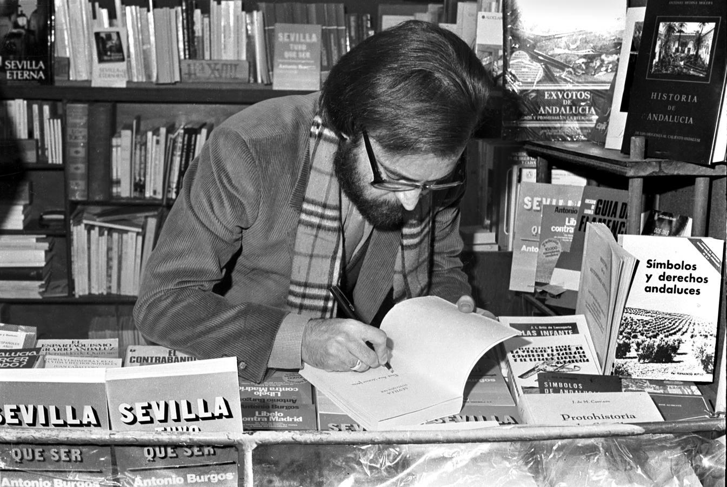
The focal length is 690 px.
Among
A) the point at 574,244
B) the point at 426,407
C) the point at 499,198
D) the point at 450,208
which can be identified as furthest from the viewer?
the point at 499,198

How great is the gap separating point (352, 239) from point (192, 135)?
1.49m

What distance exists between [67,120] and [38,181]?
15.6 inches

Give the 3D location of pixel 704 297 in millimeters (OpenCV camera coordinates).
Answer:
(641, 102, 1300)

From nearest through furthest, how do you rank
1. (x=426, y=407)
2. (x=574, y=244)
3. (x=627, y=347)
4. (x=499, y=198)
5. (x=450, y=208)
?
(x=426, y=407)
(x=627, y=347)
(x=450, y=208)
(x=574, y=244)
(x=499, y=198)

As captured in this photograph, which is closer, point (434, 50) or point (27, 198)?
point (434, 50)

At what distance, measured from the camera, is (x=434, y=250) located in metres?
1.68

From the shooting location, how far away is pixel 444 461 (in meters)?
0.80

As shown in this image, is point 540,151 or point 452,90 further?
point 540,151

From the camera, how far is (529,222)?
206 cm

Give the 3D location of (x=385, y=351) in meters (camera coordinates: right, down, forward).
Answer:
(0.04, 0.18, 1.15)

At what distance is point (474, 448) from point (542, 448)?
0.27 ft

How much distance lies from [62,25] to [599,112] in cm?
205

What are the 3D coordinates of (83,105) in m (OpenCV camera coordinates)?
(-1.11, -0.55, 2.73)

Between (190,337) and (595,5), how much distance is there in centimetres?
147

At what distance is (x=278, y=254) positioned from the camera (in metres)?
1.47

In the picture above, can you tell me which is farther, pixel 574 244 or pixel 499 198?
pixel 499 198

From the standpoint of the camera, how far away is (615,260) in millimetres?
1220

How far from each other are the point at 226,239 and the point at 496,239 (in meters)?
1.47

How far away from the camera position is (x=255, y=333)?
4.00 ft

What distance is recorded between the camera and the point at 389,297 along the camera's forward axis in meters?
1.68

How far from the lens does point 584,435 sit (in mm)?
784

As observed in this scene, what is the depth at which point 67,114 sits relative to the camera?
108 inches
